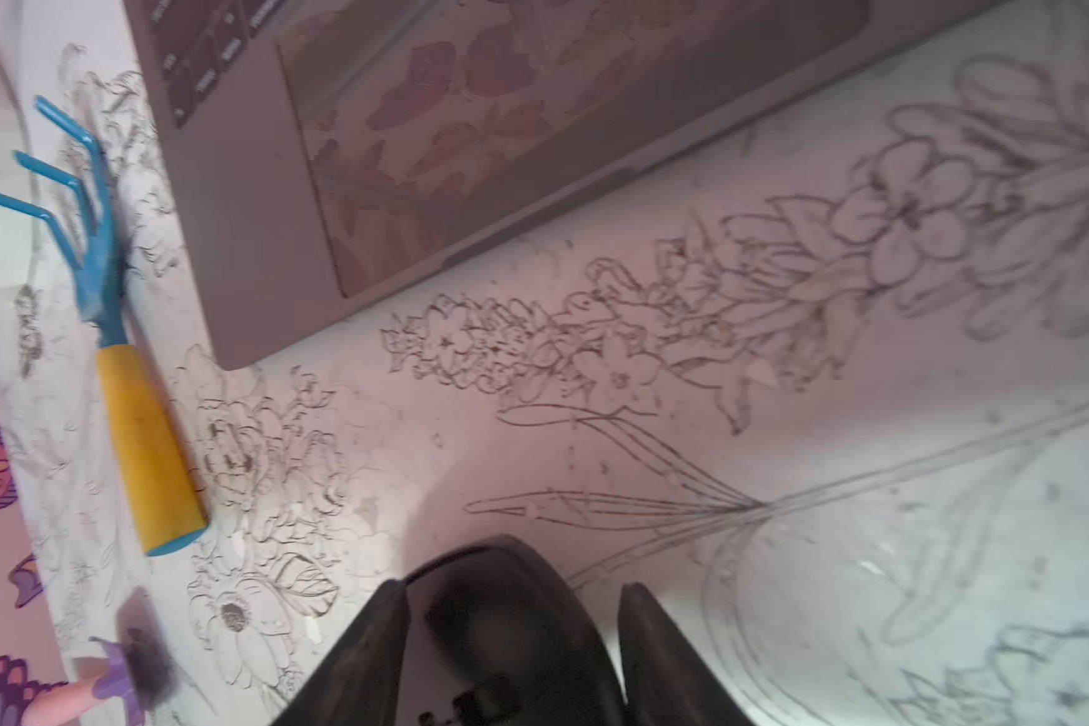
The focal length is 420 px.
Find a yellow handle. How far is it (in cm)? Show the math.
Position in the image: (165, 509)
Edge pixels: (105, 347), (179, 548)
Apparent span = √((179 - 105)² + (548 - 347)²) = 214 px
Physical span ≈ 10.3 cm
Distance = focal length · physical span / apparent span = 420 · 10.3 / 214 = 20.2 cm
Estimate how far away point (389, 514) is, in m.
0.153
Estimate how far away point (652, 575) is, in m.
0.108
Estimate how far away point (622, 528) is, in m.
0.111
